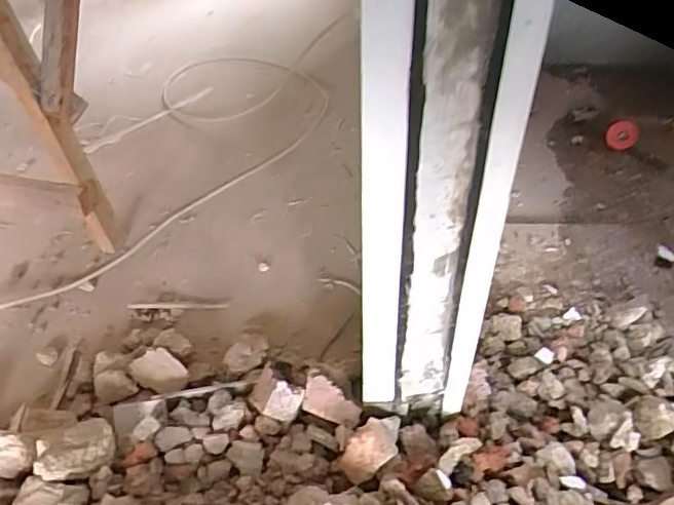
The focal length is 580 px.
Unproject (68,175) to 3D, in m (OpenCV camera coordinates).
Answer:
(-0.529, -0.153, 1.142)

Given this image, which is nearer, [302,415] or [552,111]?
[302,415]

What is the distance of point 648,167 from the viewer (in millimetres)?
1485

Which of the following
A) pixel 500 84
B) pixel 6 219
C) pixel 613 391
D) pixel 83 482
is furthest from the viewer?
pixel 6 219

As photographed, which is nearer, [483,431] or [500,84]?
[500,84]

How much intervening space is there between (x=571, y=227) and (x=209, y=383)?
0.88 m

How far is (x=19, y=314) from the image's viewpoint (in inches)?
46.04

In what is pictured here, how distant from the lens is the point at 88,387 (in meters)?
1.03

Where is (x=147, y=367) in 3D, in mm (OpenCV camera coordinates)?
(-335, 204, 1026)

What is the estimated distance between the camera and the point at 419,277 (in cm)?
68.9

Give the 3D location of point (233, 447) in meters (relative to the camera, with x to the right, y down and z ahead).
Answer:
(-0.161, 0.304, 0.908)

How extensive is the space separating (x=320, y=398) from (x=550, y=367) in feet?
1.37

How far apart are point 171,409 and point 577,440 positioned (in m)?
0.66

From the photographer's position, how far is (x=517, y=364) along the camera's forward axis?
104.6 cm

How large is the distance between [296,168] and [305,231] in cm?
24.4

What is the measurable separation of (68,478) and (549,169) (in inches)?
49.89

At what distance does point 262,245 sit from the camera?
4.252 ft

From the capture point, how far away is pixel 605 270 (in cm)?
123.6

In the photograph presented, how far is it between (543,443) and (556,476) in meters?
0.06

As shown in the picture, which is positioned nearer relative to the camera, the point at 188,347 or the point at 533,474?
the point at 533,474

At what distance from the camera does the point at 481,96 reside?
514 mm

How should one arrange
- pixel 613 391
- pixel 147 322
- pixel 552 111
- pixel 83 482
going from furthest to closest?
pixel 552 111
pixel 147 322
pixel 613 391
pixel 83 482

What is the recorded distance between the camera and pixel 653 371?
39.51 inches
